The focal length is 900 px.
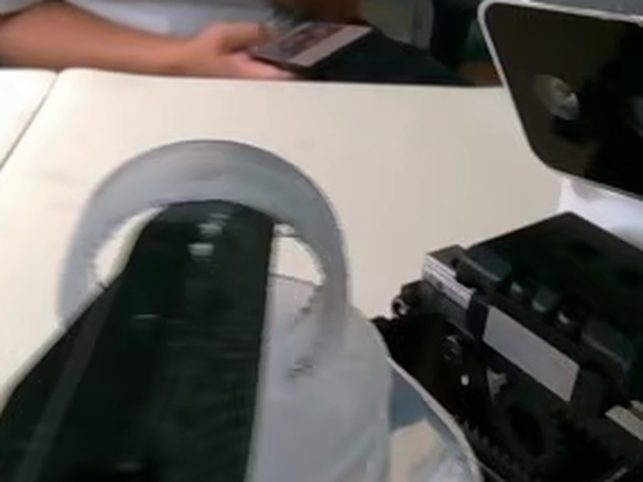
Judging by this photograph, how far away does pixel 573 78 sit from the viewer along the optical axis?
0.473 feet

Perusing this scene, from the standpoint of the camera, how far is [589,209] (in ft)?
0.56

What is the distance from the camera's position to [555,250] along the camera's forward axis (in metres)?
0.16

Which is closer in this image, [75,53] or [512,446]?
[512,446]

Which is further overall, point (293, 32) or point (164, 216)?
point (293, 32)

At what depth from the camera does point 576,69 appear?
14.2 cm

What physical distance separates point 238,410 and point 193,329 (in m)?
0.01

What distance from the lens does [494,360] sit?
16.1 cm

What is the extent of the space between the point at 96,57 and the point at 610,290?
84.5 cm

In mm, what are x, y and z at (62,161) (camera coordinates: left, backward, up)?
(153, -546, 48)

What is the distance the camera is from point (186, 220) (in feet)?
0.30

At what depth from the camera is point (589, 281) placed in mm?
149

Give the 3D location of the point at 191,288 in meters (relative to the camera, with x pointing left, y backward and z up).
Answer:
(0.011, -0.082, -0.004)

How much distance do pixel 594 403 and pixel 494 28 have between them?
0.213ft

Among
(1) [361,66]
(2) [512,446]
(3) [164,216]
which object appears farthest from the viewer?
(1) [361,66]

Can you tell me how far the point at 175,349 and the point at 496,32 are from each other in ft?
0.32

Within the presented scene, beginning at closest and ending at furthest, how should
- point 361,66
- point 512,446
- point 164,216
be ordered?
1. point 164,216
2. point 512,446
3. point 361,66

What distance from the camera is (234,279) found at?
0.09m

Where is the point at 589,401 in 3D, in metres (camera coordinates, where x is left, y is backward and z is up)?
(-0.043, -0.143, -0.026)

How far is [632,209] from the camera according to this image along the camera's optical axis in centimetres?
16.2

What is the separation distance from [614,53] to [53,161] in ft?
1.51

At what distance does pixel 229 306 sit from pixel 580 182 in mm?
99
